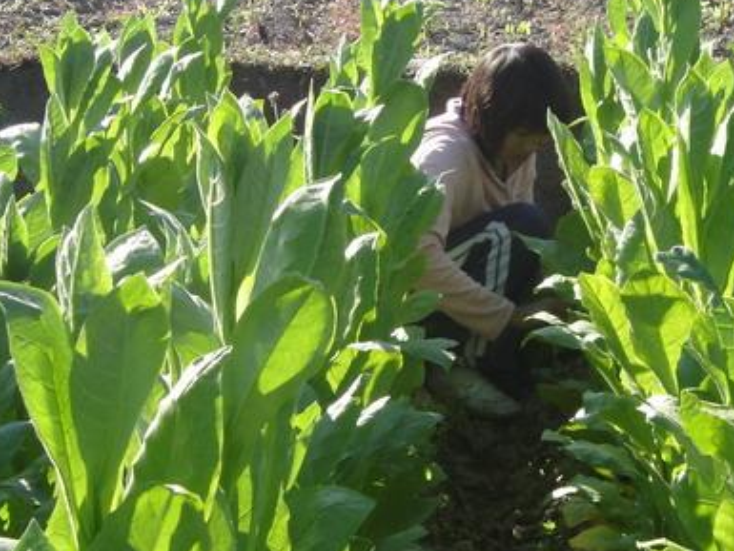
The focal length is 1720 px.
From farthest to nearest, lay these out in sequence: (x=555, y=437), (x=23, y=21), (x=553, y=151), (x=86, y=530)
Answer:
(x=23, y=21)
(x=553, y=151)
(x=555, y=437)
(x=86, y=530)

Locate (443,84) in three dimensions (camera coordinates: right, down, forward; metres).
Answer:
(0.28, -0.71, 6.37)

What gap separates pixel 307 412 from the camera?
2.52m

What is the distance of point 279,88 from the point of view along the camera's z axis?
638 centimetres

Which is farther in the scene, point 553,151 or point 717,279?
point 553,151

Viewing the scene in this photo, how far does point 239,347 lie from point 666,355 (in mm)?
997

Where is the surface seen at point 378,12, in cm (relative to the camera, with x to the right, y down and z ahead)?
(3, -62, 408)

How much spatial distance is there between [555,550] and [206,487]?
2197 millimetres

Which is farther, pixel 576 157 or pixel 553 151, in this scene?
pixel 553 151

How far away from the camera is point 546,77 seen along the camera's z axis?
15.7ft

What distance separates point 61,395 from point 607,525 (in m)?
2.14

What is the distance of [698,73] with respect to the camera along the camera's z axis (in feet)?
13.4

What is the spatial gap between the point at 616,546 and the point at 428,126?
2005mm

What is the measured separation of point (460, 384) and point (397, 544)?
1.81m

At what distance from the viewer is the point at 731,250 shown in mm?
3076

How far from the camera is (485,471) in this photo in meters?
4.62

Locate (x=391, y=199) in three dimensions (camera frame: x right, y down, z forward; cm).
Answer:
(5, -16, 356)

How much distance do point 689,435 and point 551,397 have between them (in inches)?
78.9

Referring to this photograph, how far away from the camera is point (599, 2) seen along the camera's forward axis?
8.20 meters

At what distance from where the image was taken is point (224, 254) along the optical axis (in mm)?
2299

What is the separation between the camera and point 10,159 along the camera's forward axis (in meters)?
3.62

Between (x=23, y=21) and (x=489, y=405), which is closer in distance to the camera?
(x=489, y=405)

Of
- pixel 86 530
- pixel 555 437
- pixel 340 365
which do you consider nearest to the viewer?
pixel 86 530
